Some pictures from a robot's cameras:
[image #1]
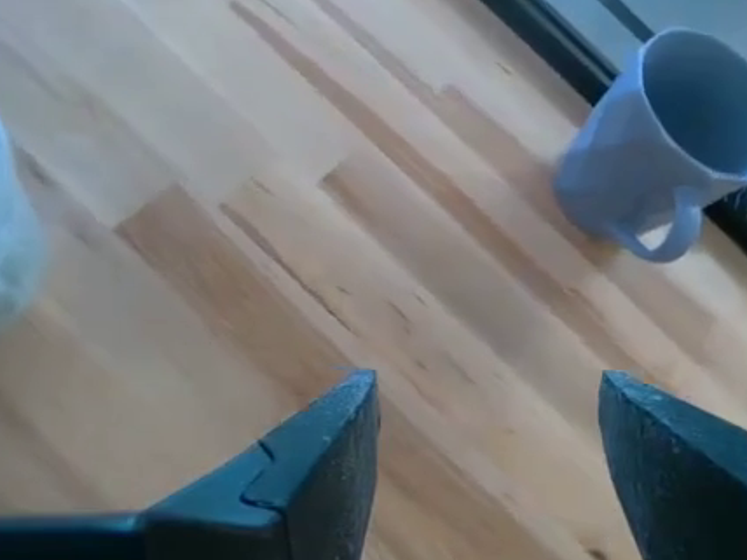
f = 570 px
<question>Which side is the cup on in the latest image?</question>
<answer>right</answer>
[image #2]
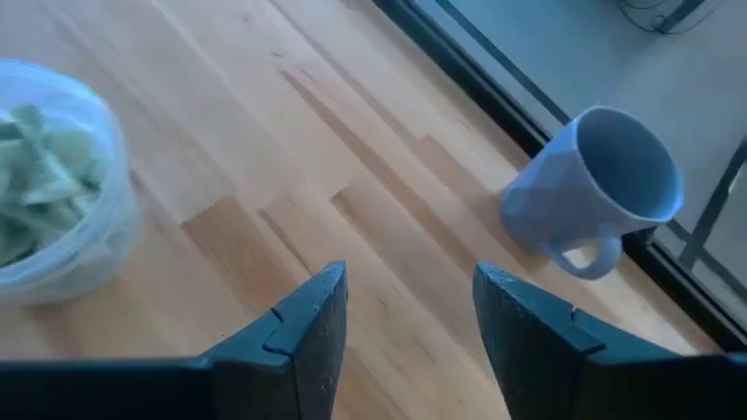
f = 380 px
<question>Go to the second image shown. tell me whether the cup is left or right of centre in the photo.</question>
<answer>right</answer>
